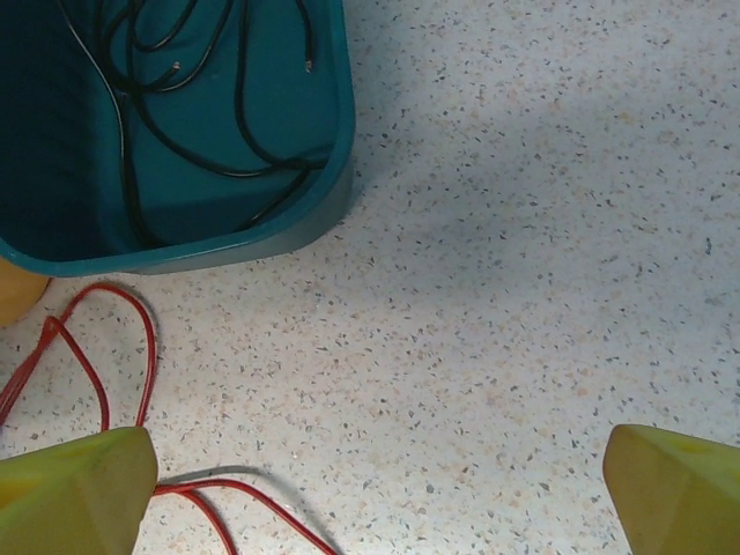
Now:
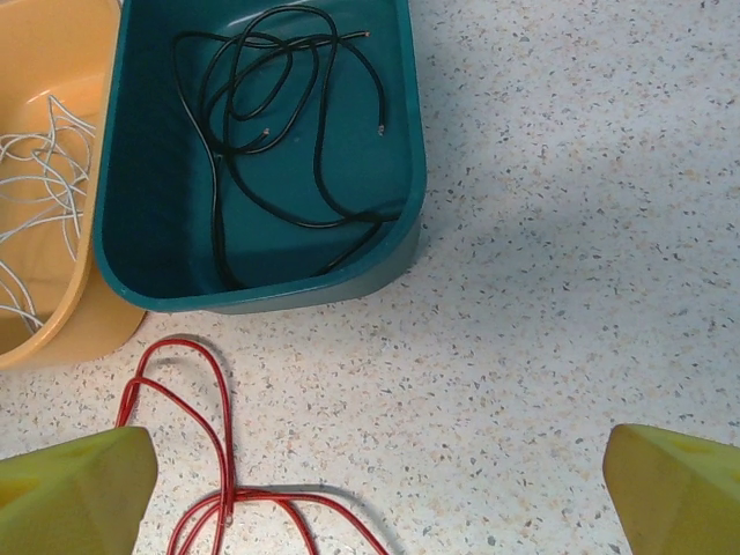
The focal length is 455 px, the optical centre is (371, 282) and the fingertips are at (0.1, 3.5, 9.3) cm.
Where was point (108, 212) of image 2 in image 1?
out of view
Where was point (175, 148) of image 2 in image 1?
[67, 83]
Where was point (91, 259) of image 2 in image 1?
out of view
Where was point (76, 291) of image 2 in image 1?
out of view
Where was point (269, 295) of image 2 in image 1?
[192, 253]
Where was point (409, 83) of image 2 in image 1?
[334, 12]
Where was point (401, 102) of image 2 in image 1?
[327, 34]
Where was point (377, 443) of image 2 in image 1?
[314, 402]
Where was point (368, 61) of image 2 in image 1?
out of view
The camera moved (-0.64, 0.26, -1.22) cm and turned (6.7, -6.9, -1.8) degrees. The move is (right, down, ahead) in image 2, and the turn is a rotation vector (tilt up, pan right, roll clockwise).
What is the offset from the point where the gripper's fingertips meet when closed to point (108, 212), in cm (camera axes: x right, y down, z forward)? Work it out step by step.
Same point in image 1: out of view, so can't triangulate
Depth by eye ≈ 22.3 cm
Right of the camera ≈ -13.1 cm
Down from the camera ≈ -3.5 cm
Offset = (right, down, depth) − fingertips = (-13.1, -3.5, 22.3) − (0.1, 3.5, 9.3) = (-13.2, -7.0, 13.0) cm
Between the fingers? no
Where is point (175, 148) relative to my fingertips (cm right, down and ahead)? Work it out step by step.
Same point in image 1: (67, 83)
Lens distortion: small, but the parallax is too slight for a reliable depth
Depth by eye ≈ 28.0 cm
Right of the camera = (x − centre x) × depth / focal length = (175 − 371) × 28.0 / 455 = -12.1 cm
Down from the camera = (y − centre y) × depth / focal length = (148 − 282) × 28.0 / 455 = -8.2 cm
Offset = (right, down, depth) − fingertips = (-12.1, -8.2, 28.0) − (0.1, 3.5, 9.3) = (-12.2, -11.7, 18.7) cm
Between the fingers? no
